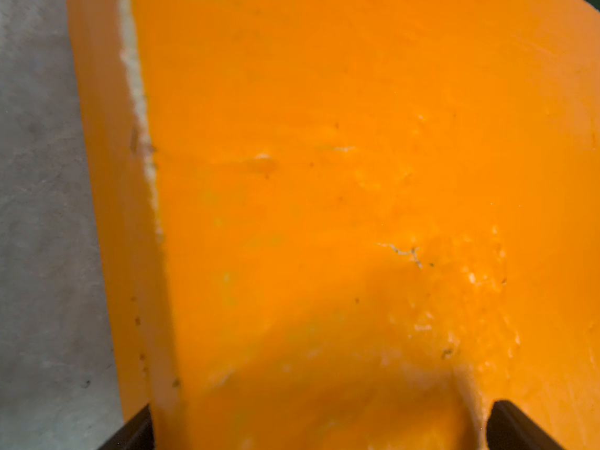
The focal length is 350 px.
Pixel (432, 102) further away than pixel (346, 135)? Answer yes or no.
yes
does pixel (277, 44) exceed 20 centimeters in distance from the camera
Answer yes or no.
no
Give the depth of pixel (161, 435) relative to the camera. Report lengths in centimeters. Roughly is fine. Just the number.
7
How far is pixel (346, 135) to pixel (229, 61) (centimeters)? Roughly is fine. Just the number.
3
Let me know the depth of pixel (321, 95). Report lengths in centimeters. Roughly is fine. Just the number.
8
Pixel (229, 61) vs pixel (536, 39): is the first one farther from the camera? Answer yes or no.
no
